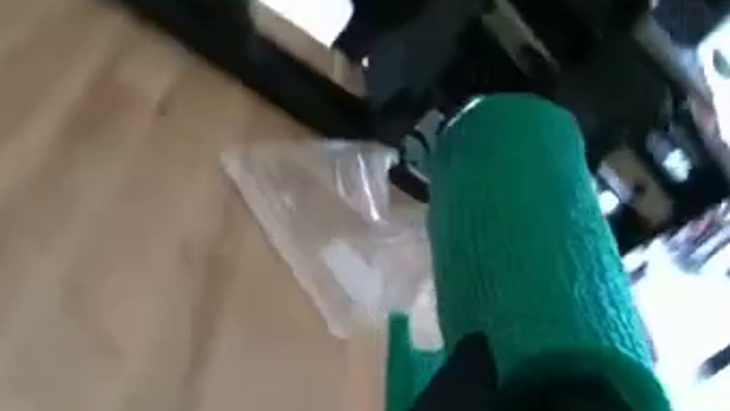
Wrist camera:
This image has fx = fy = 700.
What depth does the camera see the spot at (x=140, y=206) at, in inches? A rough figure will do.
17 inches
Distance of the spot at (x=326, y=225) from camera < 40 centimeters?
no
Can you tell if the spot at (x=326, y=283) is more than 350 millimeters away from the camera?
yes
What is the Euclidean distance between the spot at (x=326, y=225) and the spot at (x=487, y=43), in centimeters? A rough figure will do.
33 centimeters
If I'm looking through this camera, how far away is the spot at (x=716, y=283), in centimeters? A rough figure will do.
341 centimeters
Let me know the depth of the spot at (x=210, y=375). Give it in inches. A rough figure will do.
15 inches
